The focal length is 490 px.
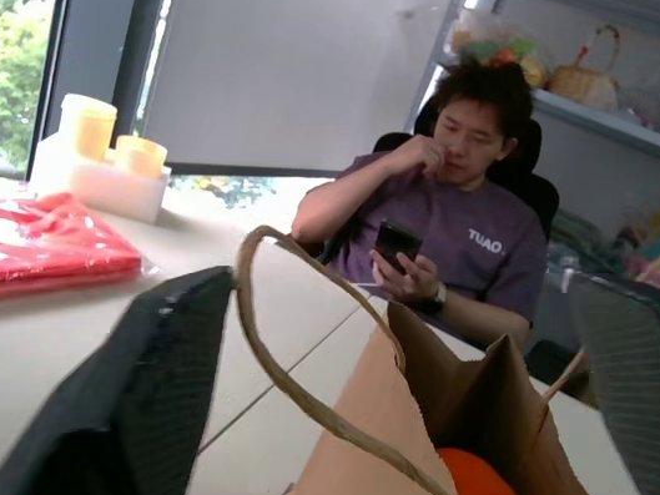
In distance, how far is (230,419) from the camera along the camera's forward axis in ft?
1.19

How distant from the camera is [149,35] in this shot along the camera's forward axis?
0.88 metres

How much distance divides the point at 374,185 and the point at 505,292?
35.0 centimetres

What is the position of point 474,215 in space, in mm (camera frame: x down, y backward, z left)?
(-69, -1035, -307)

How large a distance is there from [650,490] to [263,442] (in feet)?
1.02

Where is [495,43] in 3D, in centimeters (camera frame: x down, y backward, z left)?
(-58.7, -139.2, -47.5)

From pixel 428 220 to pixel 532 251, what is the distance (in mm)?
225

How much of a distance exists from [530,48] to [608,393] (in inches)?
58.49

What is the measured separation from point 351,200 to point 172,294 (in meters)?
0.98

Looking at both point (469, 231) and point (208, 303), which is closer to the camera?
point (208, 303)

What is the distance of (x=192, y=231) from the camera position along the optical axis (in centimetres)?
66.1

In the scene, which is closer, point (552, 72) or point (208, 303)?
point (208, 303)

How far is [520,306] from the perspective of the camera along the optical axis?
987 mm

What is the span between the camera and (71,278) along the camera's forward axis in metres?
0.43

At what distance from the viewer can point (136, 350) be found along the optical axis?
6.6 cm

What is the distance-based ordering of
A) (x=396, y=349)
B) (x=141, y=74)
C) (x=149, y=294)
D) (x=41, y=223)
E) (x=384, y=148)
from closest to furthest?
(x=149, y=294) → (x=396, y=349) → (x=41, y=223) → (x=141, y=74) → (x=384, y=148)

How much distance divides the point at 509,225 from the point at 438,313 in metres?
0.27

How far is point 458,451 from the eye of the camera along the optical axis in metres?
0.27

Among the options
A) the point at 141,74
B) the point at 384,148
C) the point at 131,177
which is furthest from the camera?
the point at 384,148

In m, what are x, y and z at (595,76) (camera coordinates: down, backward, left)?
(-0.462, -1.294, -0.715)

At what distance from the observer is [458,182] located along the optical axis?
3.498ft

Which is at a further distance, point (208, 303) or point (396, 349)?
point (396, 349)

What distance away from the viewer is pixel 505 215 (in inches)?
40.85
